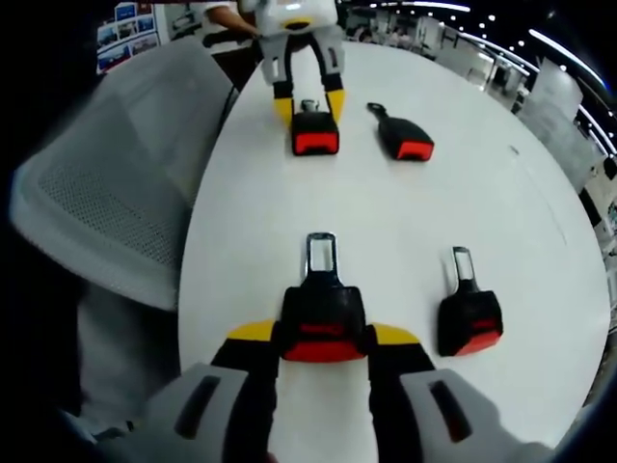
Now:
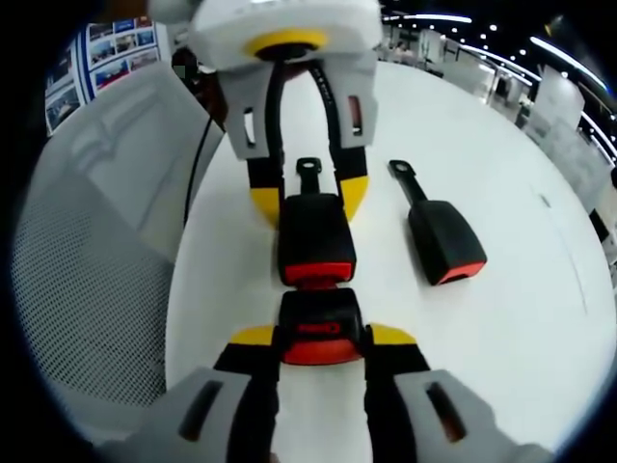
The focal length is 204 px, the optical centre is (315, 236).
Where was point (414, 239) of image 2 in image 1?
[382, 140]
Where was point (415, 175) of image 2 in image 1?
[386, 110]
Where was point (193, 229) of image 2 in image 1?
[224, 139]
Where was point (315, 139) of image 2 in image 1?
[311, 89]
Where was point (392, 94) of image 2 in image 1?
[379, 67]
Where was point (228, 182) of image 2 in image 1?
[249, 115]
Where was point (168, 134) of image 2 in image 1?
[202, 84]
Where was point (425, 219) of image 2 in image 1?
[387, 123]
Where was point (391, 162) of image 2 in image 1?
[369, 104]
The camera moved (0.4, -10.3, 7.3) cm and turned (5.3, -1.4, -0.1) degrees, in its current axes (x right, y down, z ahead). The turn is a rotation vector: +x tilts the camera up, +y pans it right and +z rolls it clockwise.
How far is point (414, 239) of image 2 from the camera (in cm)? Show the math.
In image 1: (382, 140)
Lens distortion: too large to triangulate
Depth by eye: about 16.4 cm
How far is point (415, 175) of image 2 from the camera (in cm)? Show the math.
In image 1: (386, 110)
Lens distortion: too large to triangulate
Depth by eye: about 21.6 cm
